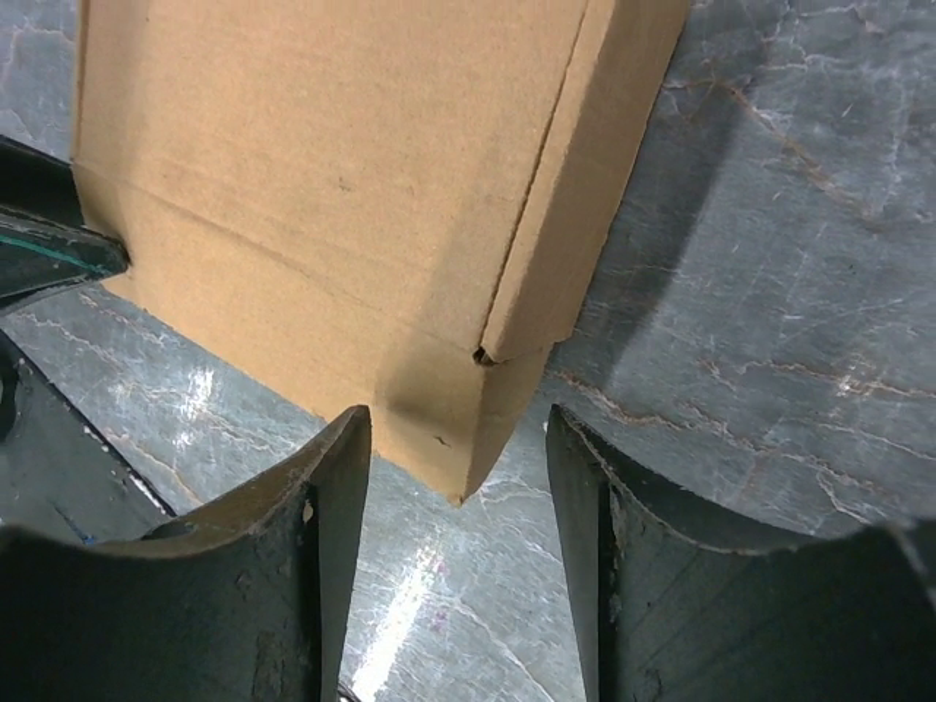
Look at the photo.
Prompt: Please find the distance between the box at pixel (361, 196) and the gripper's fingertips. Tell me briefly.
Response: 0.061 m away.

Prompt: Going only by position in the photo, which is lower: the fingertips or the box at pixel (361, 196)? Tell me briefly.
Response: In the photo, the fingertips appear lower than the box at pixel (361, 196).

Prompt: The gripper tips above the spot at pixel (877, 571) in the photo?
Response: Yes.

